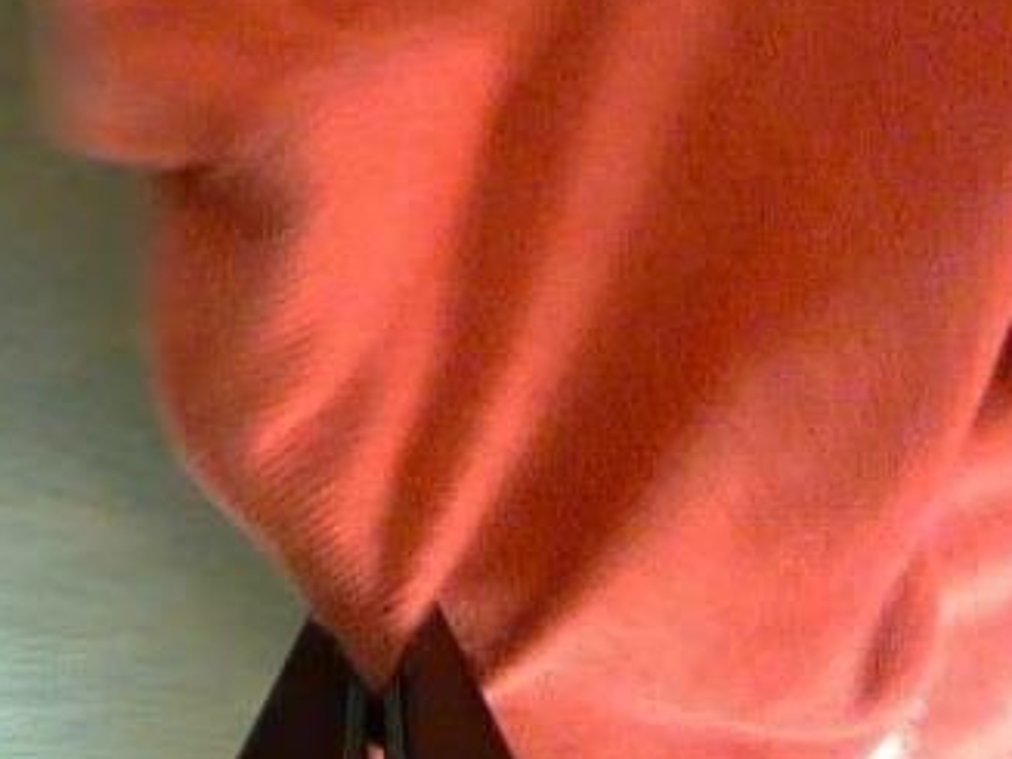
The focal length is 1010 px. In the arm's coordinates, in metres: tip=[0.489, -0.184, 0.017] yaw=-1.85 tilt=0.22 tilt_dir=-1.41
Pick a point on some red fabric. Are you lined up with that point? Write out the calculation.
Red fabric: pixel (738, 94)
Going straight down, the gripper lands at: (338, 512)
Error right in the picture ≈ 0.042 m
Error up in the picture ≈ 0.047 m
Picture right, in the arm's axes = (cos(yaw), sin(yaw)) = (cos(-1.85), sin(-1.85)) = (-0.276, -0.961)
Picture up, in the arm's axes = (-sin(yaw), cos(yaw)) = (0.961, -0.276)
Move = error right · picture right + error up · picture up = 0.042 · (-0.276, -0.961) + 0.047 · (0.961, -0.276) = (0.034, -0.053) m
Target = tip + move = (0.489, -0.184) + (0.034, -0.053) = (0.523, -0.237) m
Length of the move = √(0.034² + (-0.053)²) = 0.063 m
Lined up (within 0.02 m)? 0.063 ≥ 0.02, so no
